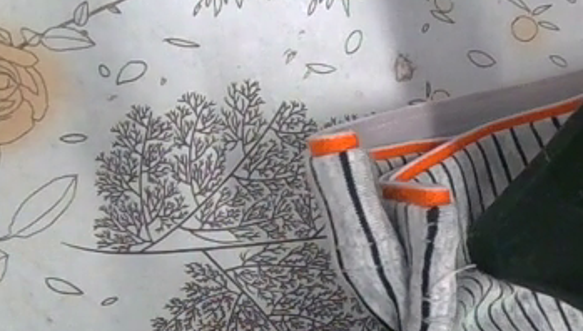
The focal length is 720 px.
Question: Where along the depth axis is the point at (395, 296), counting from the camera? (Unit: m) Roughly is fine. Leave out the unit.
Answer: 0.13

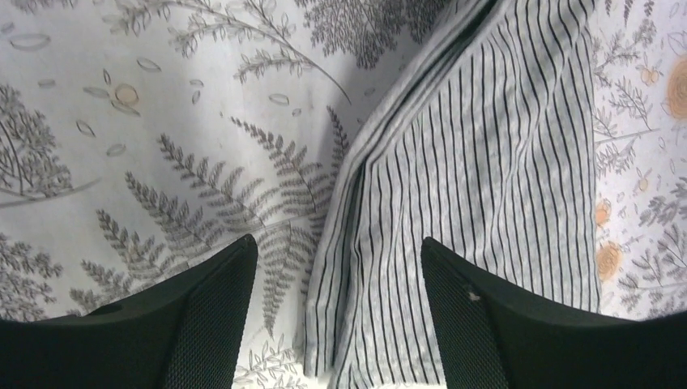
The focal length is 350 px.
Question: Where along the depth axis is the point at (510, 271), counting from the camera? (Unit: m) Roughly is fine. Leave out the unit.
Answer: 0.20

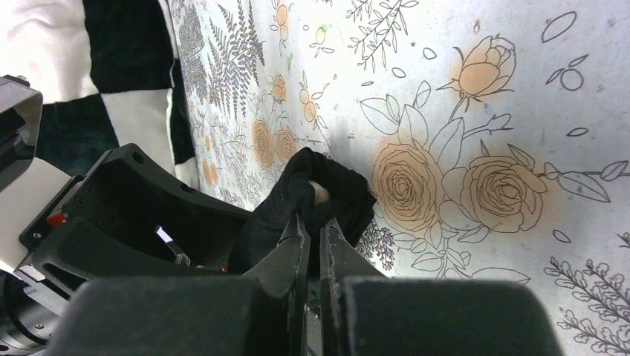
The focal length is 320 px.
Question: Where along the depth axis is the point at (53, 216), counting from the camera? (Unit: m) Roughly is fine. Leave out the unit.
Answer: 0.14

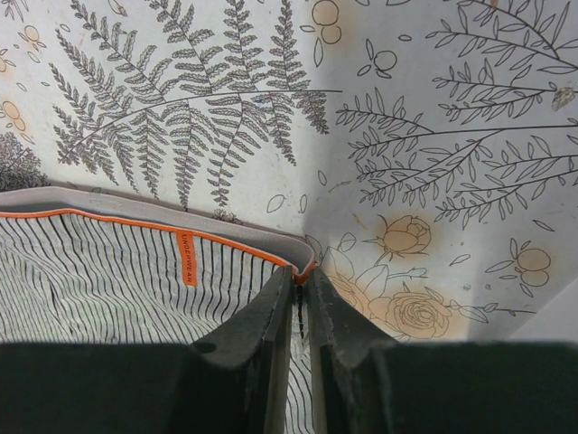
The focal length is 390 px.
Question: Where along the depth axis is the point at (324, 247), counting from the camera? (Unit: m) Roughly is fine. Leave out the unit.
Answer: 0.17

